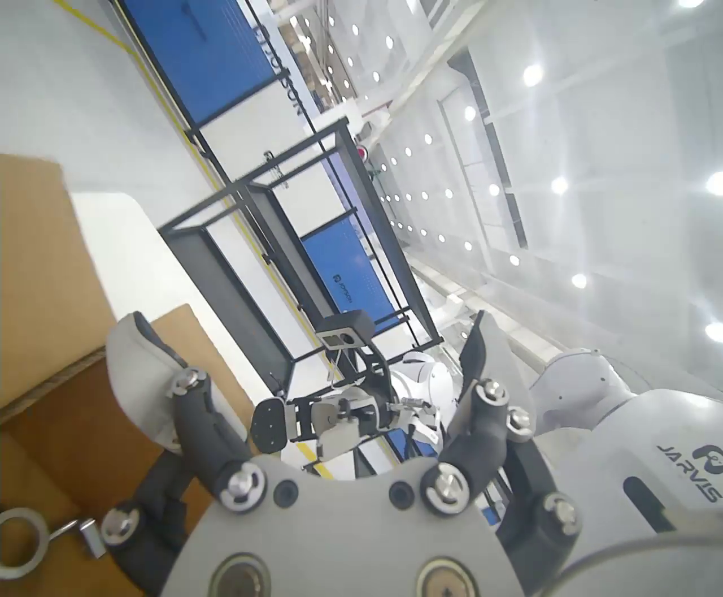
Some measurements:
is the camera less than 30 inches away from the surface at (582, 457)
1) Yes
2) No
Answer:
1
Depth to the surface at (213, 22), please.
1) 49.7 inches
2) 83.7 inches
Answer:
2
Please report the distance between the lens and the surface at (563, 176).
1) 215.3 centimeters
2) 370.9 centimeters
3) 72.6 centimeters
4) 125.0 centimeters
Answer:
2
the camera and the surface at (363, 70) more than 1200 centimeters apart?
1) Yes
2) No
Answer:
2
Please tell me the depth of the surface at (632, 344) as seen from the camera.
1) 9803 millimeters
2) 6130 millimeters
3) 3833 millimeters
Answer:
3
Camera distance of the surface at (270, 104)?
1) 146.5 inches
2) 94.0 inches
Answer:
2
